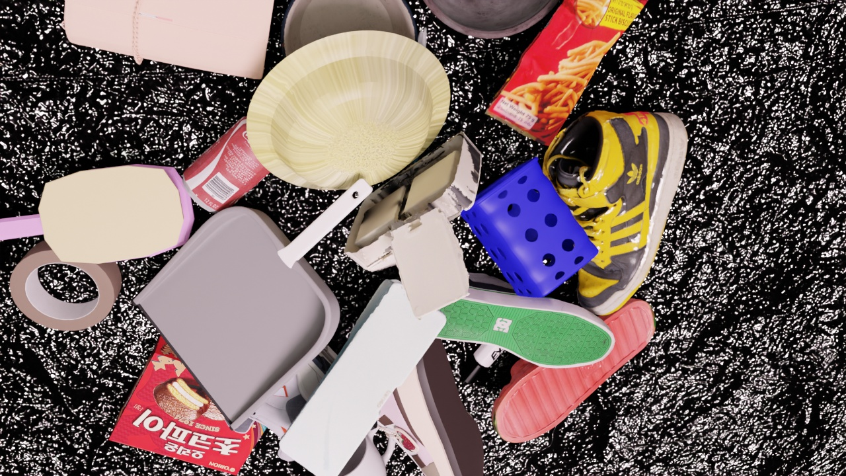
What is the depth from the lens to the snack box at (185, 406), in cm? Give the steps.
Edges: (134, 387), (252, 449)
Physical size parallel to the image plane ≈ 15.6 cm
Size in pixels = √((252 − 134)² + (449 − 387)²) = 133 px
Focal length ≈ 610 px
Depth = focal length × physical size / size in pixels = 610 × 15.6 / 133 = 71.5 cm
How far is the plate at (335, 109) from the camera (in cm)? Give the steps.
Edges: (247, 111), (448, 109)
Physical size parallel to the image plane ≈ 17.7 cm
Size in pixels = √((448 − 247)² + (111 − 109)²) = 201 px
Depth = focal length × physical size / size in pixels = 610 × 17.7 / 201 = 53.7 cm
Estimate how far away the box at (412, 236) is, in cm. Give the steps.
Edges: (423, 157), (422, 316)
Physical size parallel to the image plane ≈ 14.6 cm
Size in pixels = √((423 − 422)² + (316 − 157)²) = 159 px
Depth = focal length × physical size / size in pixels = 610 × 14.6 / 159 = 56.0 cm
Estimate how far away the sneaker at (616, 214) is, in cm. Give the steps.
Edges: (659, 112), (595, 315)
Physical size parallel to the image plane ≈ 22.8 cm
Size in pixels = √((659 − 595)² + (315 − 112)²) = 213 px
Depth = focal length × physical size / size in pixels = 610 × 22.8 / 213 = 65.3 cm
